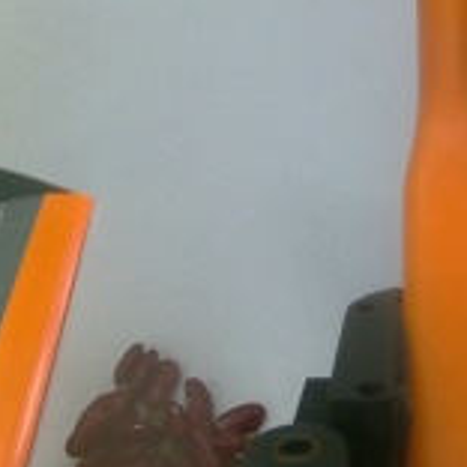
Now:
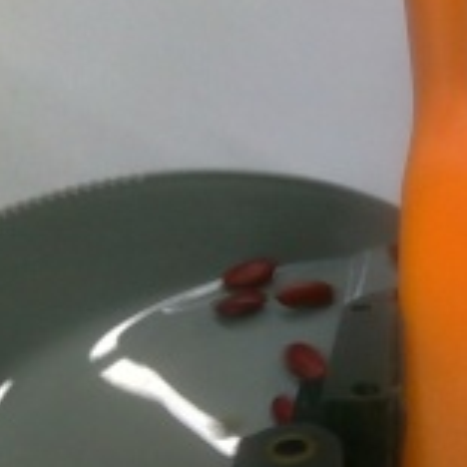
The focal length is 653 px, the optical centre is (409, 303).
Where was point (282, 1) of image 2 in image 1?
[29, 65]
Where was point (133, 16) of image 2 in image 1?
out of view
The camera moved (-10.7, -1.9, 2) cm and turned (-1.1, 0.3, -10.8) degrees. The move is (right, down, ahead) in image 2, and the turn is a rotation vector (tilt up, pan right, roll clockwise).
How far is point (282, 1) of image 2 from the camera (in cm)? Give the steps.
Same point in image 1: (29, 65)
Lens distortion: small
With the camera's turn undone = (29, 65) rotated by (1.1, -0.3, 10.8) degrees = (74, -18)
Parallax in x = 74 - 282 = -208 px
Pixels from centre = 74 - 409 = -335 px
Depth = (focal length · move right - pixels from centre · move ahead) / parallax = (653 · (-10.7) - (-335) · 2) / (-208) = (-6987.1 - (-670)) / (-208) = -6317.1 / (-208) = 30.4 cm
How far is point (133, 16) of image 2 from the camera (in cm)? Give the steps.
Same point in image 1: out of view, so can't triangulate
Estimated depth ≈ 29.1 cm
